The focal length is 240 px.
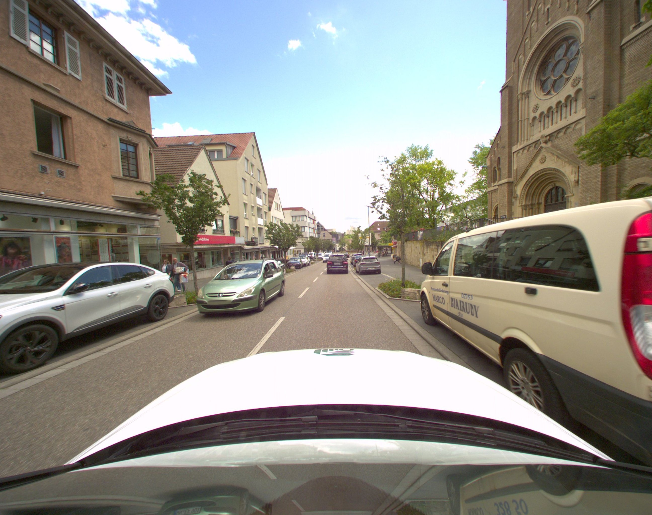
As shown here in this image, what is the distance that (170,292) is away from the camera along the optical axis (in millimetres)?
6859

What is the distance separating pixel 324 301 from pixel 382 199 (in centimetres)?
592

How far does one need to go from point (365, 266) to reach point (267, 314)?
13394 mm

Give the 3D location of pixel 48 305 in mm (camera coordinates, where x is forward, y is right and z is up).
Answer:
(3903, -4510, -783)

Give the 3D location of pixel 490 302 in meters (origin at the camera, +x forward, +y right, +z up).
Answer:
(2.65, 1.74, -0.50)

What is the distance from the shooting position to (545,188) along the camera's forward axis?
58.9ft

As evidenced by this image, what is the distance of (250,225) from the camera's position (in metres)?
29.8

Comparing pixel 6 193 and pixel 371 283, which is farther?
pixel 371 283

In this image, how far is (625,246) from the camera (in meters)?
1.39

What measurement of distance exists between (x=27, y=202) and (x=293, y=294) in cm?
844

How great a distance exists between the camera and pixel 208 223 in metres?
9.73

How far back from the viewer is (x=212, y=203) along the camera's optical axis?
9.08 metres

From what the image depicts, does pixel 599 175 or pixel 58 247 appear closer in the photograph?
pixel 58 247

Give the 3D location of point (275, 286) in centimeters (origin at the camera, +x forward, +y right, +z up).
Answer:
(853, -193, -104)

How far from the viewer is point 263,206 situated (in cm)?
3558

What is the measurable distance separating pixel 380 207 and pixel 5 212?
1166cm

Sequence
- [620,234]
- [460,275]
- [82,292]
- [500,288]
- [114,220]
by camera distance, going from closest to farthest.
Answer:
[620,234] < [500,288] < [460,275] < [82,292] < [114,220]

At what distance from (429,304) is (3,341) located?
673 cm

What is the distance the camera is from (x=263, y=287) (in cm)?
737

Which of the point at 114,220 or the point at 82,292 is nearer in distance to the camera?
the point at 82,292

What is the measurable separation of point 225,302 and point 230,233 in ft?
63.8

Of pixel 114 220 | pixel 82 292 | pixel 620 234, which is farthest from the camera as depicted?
pixel 114 220

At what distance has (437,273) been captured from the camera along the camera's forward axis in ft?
14.3
